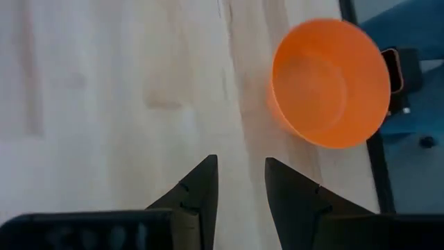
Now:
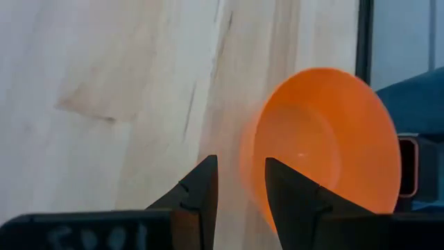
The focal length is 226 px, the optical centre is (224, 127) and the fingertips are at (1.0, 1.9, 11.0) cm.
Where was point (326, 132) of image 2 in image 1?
[329, 68]
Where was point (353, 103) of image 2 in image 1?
[344, 39]
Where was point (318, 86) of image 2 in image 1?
[312, 34]
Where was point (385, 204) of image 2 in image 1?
[380, 113]
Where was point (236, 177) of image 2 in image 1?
[271, 120]
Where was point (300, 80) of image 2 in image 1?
[295, 34]
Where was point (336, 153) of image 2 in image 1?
[342, 81]
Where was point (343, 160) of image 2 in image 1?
[349, 85]
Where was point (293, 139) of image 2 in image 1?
[305, 80]
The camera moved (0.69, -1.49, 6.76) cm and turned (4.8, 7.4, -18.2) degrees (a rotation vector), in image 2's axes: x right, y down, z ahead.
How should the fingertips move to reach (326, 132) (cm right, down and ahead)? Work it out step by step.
Match in image 1: (329, 68)
Lens distortion: small, but the shift is too small to rely on once the turn is undone
Depth by eye ≈ 19.2 cm
Right of the camera = (x - centre x) × depth / focal length = (326 - 224) × 19.2 / 226 = 8.7 cm
Down from the camera = (y - centre y) × depth / focal length = (132 - 127) × 19.2 / 226 = 0.4 cm
From the fingertips = (right, down, depth) - fingertips = (8.7, 0.4, 19.2) - (1.0, 1.9, 11.0) = (7.7, -1.5, 8.2) cm
Between the fingers? no
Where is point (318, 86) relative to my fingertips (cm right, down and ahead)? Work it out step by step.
Match in image 1: (312, 34)
Lens distortion: small
Corrected for the turn = (312, 34) rotated by (-4.8, -7.4, 18.2) degrees = (298, 84)
Disparity in x = 298 - 318 = -20 px
Pixels from centre = 298 - 224 = 74 px
Depth = (focal length × move right - pixels from centre × move ahead) / disparity = (226 × 0.69 - 74 × 6.76) / (-20) = (155.94 - 500.24) / (-20) = -344.3 / (-20) = 17.2 cm
Right of the camera = (x - centre x) × depth / focal length = (318 - 224) × 17.2 / 226 = 7.2 cm
Down from the camera = (y - centre y) × depth / focal length = (86 - 127) × 17.2 / 226 = -3.1 cm
From the fingertips = (right, down, depth) - fingertips = (7.2, -3.1, 17.2) - (1.0, 1.9, 11.0) = (6.2, -5.0, 6.2) cm
Between the fingers? no
